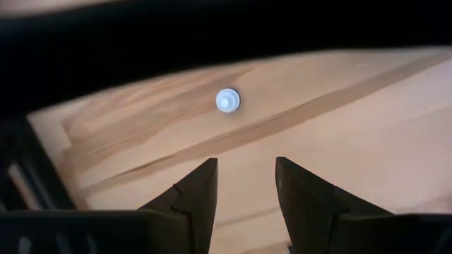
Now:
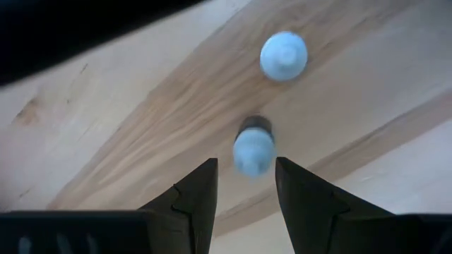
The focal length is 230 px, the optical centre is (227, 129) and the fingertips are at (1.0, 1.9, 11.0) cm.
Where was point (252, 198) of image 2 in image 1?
[230, 132]
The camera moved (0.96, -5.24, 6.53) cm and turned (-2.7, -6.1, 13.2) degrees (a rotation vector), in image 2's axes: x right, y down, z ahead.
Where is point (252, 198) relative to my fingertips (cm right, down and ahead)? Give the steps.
Match in image 1: (230, 132)
Lens distortion: small
Corrected for the turn = (230, 132) rotated by (2.7, 6.1, -13.2) degrees = (254, 118)
Shift in y = 118 - 198 = -80 px
Pixels from centre = 118 - 129 = -11 px
Depth = (focal length · move down - pixels from centre · move ahead) / shift = (230 · (-5.24) - (-11) · 6.53) / (-80) = (-1205.2 - (-71.83)) / (-80) = -1133.37 / (-80) = 14.2 cm
Right of the camera = (x - centre x) · depth / focal length = (252 - 227) · 14.2 / 230 = 1.5 cm
Down from the camera = (y - centre y) · depth / focal length = (198 - 129) · 14.2 / 230 = 4.3 cm
From the fingertips = (right, down, depth) - fingertips = (1.5, 4.3, 14.2) - (1.0, 1.9, 11.0) = (0.5, 2.4, 3.2) cm
Is that point where the fingertips would close? no
